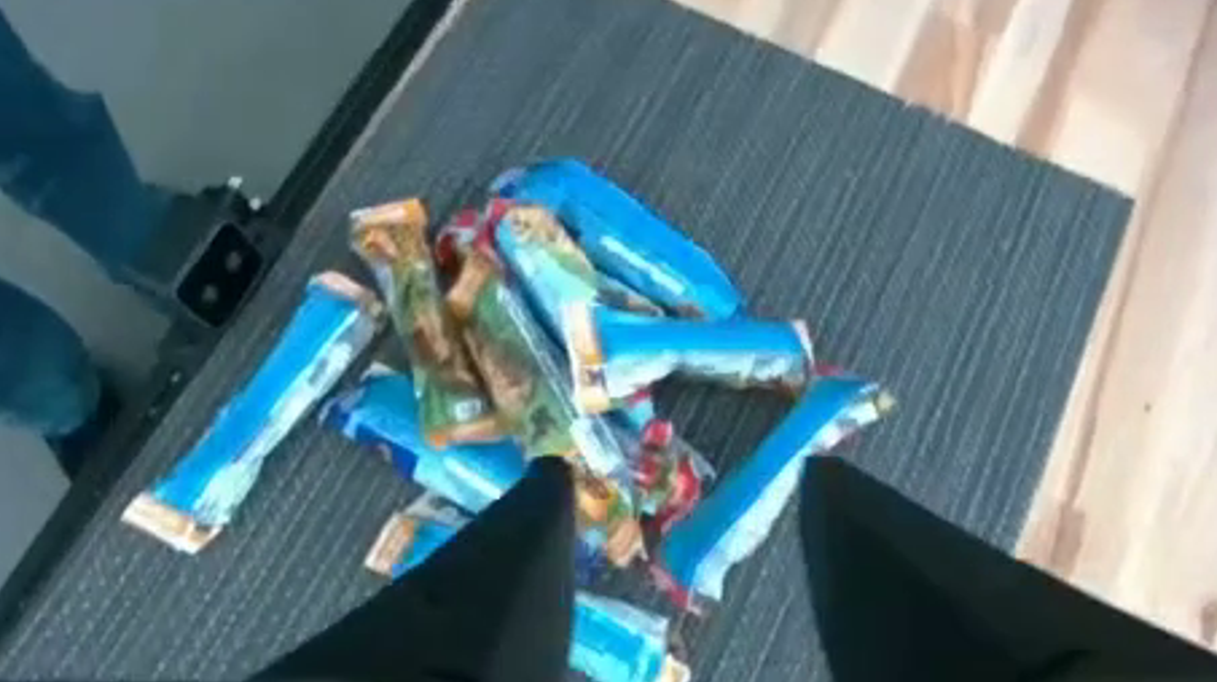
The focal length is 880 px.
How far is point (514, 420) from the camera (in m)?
0.349
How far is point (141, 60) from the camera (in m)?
1.440
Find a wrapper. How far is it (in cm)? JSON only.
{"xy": [184, 511], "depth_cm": 35.6}
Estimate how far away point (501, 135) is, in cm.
44.1
